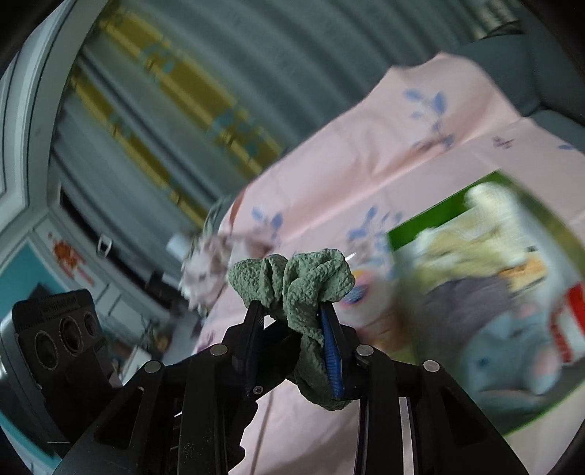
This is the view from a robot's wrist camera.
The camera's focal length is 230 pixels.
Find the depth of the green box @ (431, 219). Approximately 25.7 cm
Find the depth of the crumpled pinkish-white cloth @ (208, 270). Approximately 73.7 cm
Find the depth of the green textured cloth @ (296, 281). Approximately 10.9 cm
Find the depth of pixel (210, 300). Approximately 74.3 cm
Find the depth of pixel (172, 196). Approximately 123.6 cm
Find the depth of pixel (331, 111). Approximately 86.2 cm
